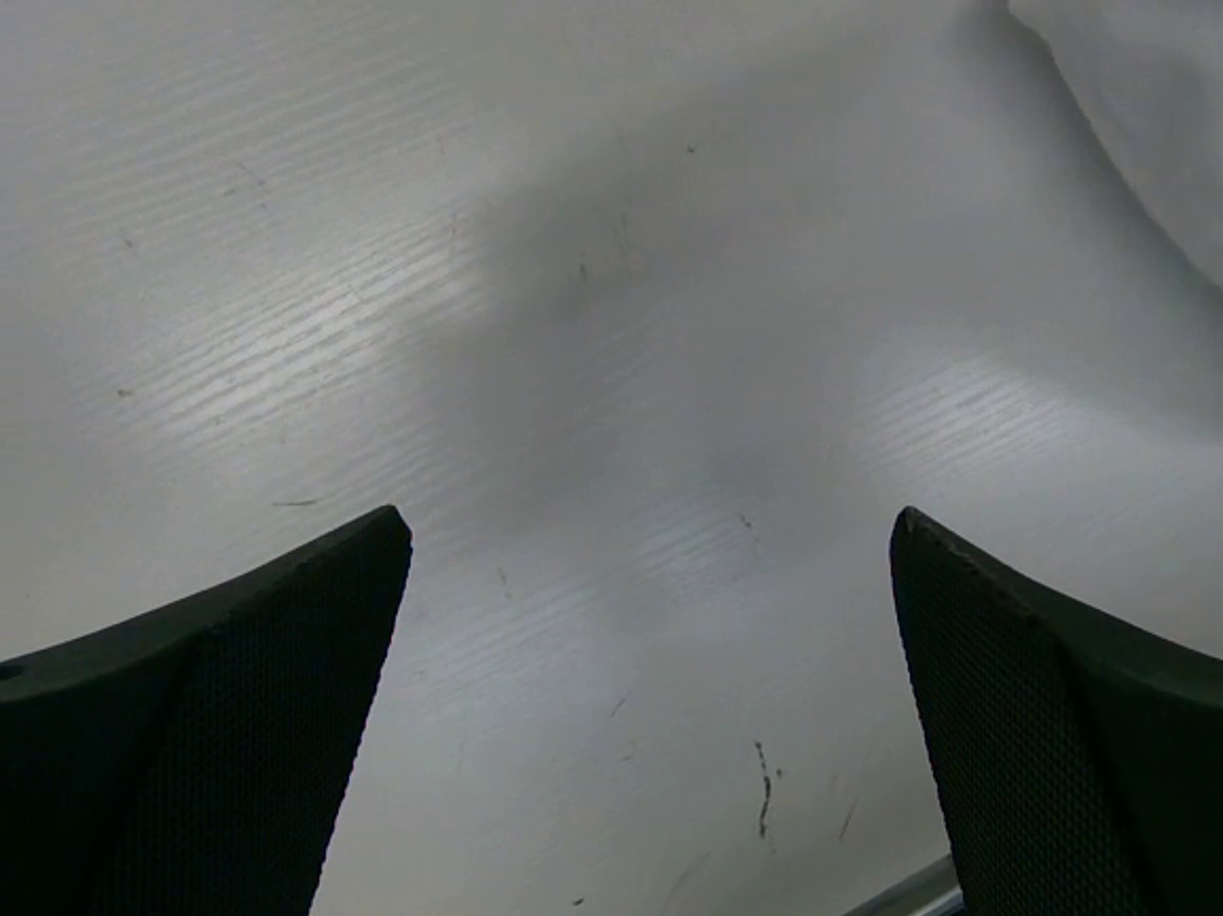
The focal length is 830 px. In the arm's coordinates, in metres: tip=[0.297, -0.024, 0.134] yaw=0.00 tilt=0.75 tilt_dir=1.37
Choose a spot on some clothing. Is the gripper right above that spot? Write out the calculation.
Clothing: pixel (1207, 104)
Spot straight below the gripper: (589, 423)
Gap right in the image ≈ 0.218 m
Gap up in the image ≈ 0.110 m
Image right, in the arm's axes = (cos(yaw), sin(yaw)) = (cos(0.00), sin(0.00)) = (1.000, 0.000)
Image up, in the arm's axes = (-sin(yaw), cos(yaw)) = (0.000, 1.000)
Move = gap right × image right + gap up × image up = 0.218 × (1.000, 0.000) + 0.110 × (0.000, 1.000) = (0.218, 0.110) m
Goal = tip + move = (0.297, -0.024) + (0.218, 0.110) = (0.515, 0.086) m
Length of the move = √(0.218² + 0.110²) = 0.244 m
Lined up (within 0.02 m)? 0.244 ≥ 0.02, so no
